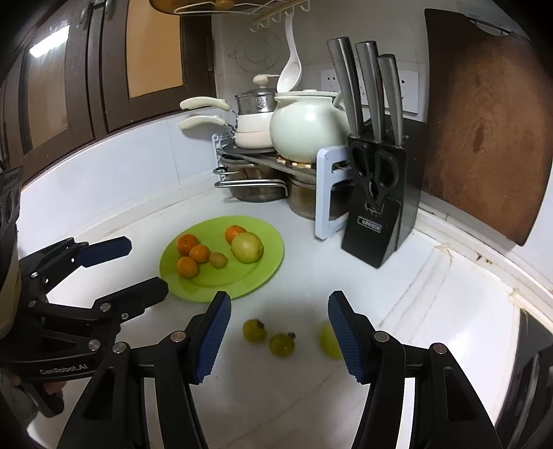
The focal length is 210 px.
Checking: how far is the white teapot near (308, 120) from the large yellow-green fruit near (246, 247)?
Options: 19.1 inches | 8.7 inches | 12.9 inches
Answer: 8.7 inches
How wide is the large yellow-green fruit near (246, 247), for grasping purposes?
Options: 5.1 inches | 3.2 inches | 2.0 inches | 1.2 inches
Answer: 2.0 inches
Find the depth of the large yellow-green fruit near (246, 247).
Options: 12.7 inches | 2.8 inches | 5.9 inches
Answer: 12.7 inches
